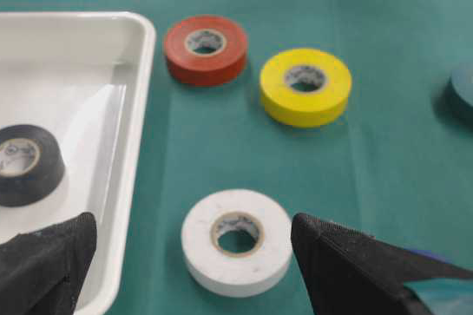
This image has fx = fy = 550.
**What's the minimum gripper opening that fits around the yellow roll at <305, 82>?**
7.3 cm

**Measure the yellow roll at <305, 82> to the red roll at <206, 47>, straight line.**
9.9 cm

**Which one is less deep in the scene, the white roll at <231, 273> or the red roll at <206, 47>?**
The white roll

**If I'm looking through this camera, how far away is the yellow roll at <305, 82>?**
47.8 cm

